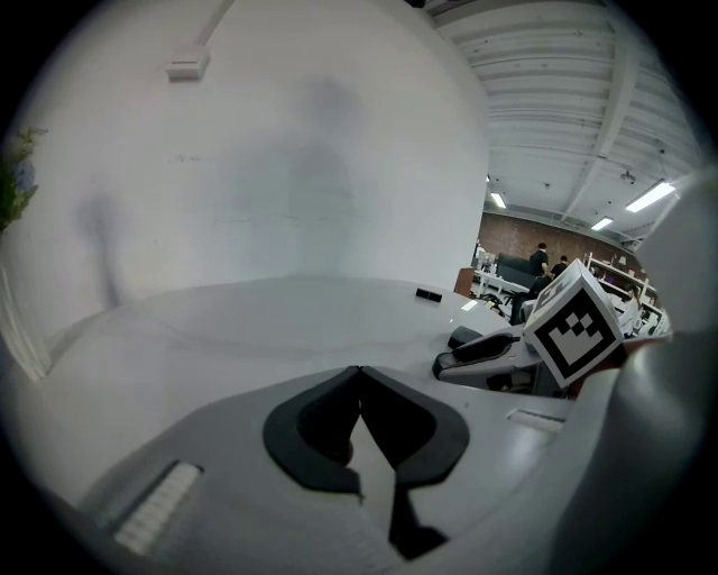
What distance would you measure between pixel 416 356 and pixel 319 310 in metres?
0.202

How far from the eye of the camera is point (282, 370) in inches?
7.30

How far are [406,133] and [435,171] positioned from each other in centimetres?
27.0

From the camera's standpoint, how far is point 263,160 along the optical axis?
333 millimetres

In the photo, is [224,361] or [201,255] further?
[201,255]

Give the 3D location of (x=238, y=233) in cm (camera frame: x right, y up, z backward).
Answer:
(-30.3, 13.6, -36.5)

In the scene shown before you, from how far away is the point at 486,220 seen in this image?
13.835 ft

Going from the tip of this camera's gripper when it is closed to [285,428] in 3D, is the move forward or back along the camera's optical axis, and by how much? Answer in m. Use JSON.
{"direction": "back", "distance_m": 0.063}

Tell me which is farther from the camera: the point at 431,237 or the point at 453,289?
the point at 453,289

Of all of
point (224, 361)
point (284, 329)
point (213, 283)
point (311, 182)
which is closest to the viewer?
point (224, 361)

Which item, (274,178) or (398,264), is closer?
(274,178)

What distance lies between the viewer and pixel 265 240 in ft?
1.356

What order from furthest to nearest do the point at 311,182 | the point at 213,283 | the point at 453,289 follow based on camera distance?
the point at 453,289 > the point at 311,182 > the point at 213,283

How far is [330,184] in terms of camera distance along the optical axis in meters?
0.463

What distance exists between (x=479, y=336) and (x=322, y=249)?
47.4cm

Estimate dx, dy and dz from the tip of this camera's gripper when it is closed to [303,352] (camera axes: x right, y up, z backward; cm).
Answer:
(-8.4, -3.9, -11.1)

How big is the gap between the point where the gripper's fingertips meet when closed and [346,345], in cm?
14.4

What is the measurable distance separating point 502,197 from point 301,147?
487.9cm

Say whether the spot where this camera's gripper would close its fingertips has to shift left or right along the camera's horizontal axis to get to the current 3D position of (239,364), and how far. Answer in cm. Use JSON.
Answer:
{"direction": "left", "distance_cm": 15.8}

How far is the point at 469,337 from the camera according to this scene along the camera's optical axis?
26.0 centimetres

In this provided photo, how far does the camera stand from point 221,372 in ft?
0.518

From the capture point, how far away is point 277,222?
1.369 feet

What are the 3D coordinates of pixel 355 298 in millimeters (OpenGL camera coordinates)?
(-6, -29, -412)

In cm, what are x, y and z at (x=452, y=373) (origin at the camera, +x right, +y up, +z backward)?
(11.0, -10.1, -16.8)

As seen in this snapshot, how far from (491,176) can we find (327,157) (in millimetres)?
4326

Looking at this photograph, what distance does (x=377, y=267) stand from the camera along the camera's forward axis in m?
0.696

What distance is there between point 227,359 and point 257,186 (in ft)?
1.310
